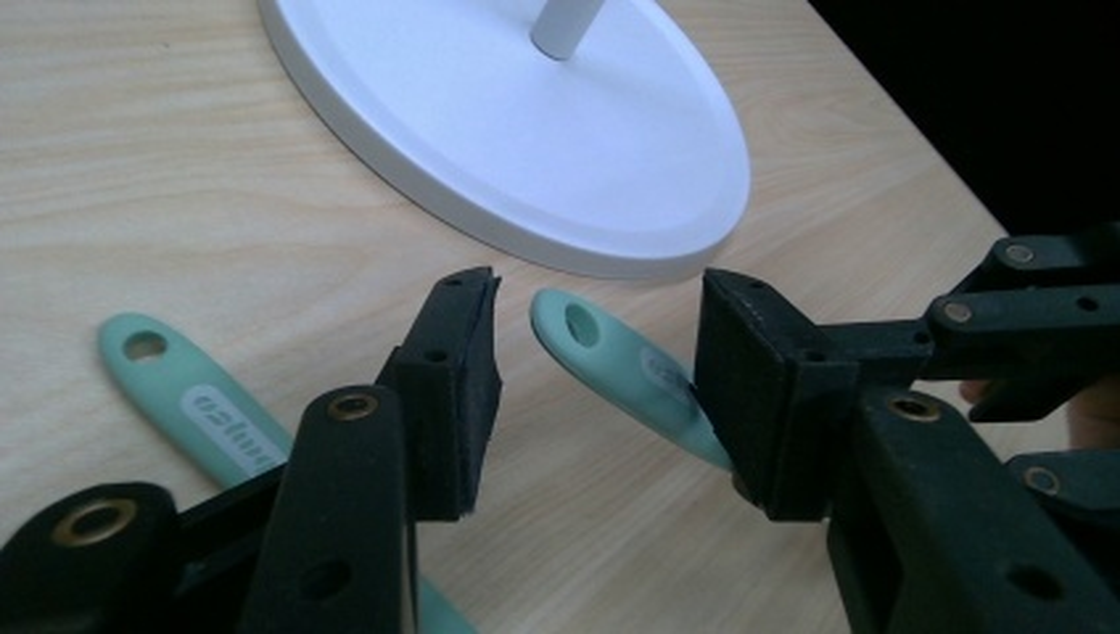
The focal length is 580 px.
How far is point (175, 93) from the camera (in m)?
0.148
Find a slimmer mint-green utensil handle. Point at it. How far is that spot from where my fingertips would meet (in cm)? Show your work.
Where the fingertips would meet: at (610, 327), depth ≈ 11.2 cm
Slimmer mint-green utensil handle: at (593, 344), depth ≈ 10.4 cm
Forward = object depth − fingertip depth = 10.4 − 11.2 = -0.8 cm
Right of the fingertips ≈ -0.4 cm
Down from the fingertips ≈ 0.3 cm
Total distance = √(forward² + right² + down²) = √((-0.8)² + (-0.4)² + 0.3²) = 0.9 cm
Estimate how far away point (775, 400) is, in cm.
8.0
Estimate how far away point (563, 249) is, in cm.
17.9
